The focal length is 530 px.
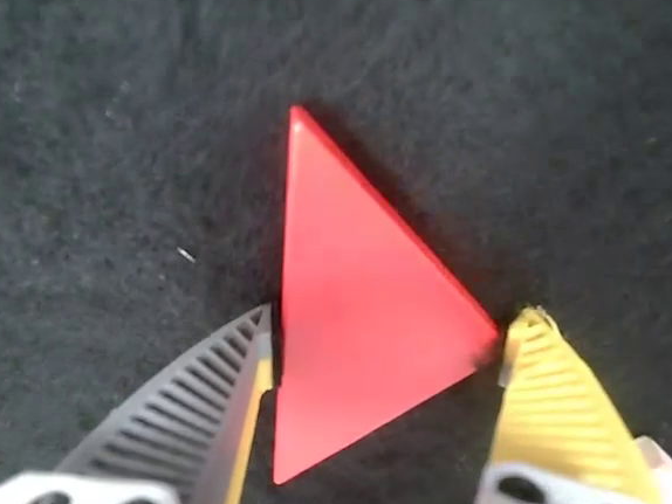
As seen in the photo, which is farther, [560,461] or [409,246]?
[409,246]

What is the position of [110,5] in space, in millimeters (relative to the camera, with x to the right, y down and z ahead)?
(-34, -37, 78)

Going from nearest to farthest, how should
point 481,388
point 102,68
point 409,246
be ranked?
point 102,68
point 409,246
point 481,388

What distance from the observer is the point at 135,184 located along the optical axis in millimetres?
93

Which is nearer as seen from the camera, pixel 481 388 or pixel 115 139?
pixel 115 139

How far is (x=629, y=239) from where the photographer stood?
10.4 cm

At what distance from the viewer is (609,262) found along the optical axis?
0.106m

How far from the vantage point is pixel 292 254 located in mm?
104

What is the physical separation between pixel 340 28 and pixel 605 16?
0.131ft

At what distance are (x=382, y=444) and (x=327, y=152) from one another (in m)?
0.082

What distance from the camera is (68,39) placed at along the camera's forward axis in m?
0.080

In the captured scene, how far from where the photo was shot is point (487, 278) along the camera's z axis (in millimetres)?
108

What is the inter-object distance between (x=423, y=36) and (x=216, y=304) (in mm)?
64

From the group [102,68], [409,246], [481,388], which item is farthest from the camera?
[481,388]

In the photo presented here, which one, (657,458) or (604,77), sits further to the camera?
(657,458)

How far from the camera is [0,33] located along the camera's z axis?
0.079 meters

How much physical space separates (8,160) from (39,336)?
0.040 m

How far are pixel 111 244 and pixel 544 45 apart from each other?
0.271ft

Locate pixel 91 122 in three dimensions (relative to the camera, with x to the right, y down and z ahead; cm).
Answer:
(-4.0, -2.2, 8.6)

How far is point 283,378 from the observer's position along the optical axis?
123 mm

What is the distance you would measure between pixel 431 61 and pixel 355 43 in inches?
0.49

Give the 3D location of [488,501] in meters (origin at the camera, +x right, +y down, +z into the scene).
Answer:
(0.020, 0.033, 0.073)

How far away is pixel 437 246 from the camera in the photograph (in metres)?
0.104
